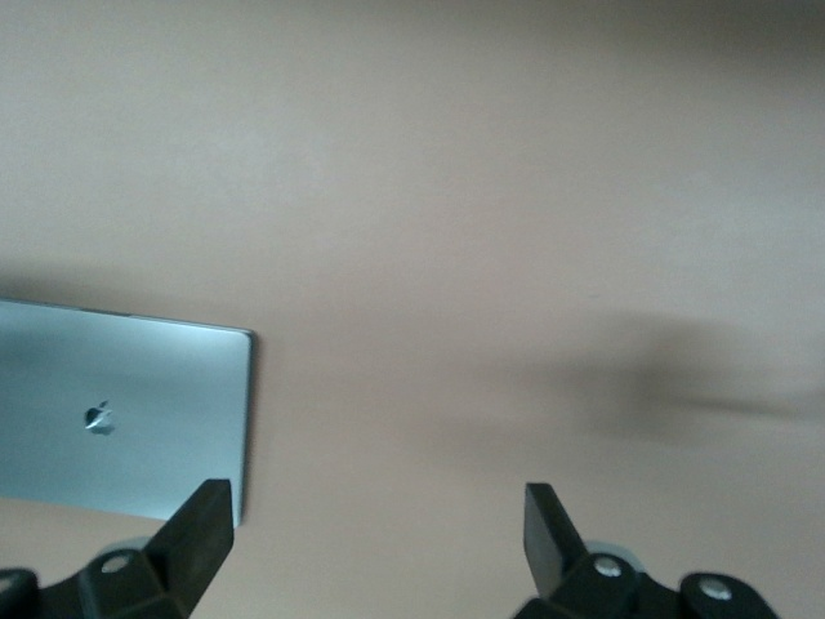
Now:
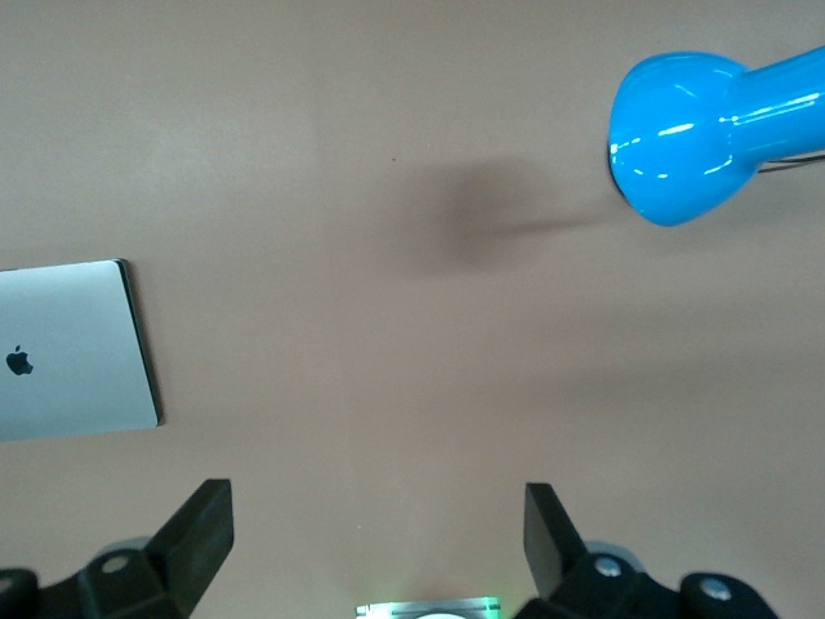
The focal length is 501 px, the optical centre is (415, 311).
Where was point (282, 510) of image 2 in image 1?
out of view
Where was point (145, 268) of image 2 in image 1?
[275, 349]
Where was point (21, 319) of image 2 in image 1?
[117, 371]
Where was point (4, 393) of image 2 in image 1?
[70, 449]
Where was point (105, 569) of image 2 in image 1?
on the gripper
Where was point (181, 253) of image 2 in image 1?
[321, 341]
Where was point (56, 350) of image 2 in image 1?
[145, 415]
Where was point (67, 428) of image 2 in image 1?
[130, 506]
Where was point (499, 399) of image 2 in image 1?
hidden
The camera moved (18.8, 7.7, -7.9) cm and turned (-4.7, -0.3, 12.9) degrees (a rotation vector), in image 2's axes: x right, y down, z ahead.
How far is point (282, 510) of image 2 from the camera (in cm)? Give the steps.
Same point in image 1: out of view, so can't triangulate
Depth ≈ 64.7 cm
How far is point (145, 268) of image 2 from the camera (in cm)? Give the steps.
Same point in image 1: (275, 349)
Lens distortion: small
With the camera's turn undone = (275, 349) rotated by (4.7, 0.3, -12.9) degrees = (286, 338)
Disparity in x = 286 - 145 = 141 px
Pixels from centre = 286 - 415 = -129 px
Depth = (focal length · move right - pixels from centre · move ahead) / disparity = (501 · 18.8 - (-129) · (-7.9)) / 141 = (9418.8 - 1019.1) / 141 = 8399.7 / 141 = 59.6 cm
